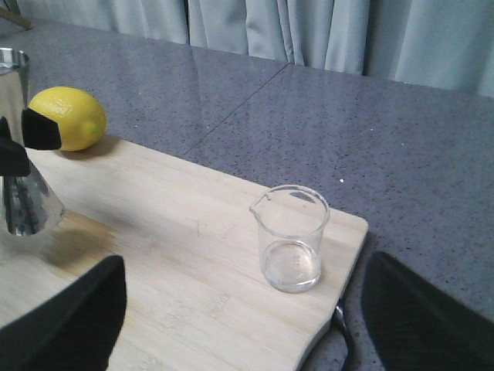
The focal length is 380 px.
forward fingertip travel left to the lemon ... 27.6cm
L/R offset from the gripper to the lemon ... Left: 16.4cm
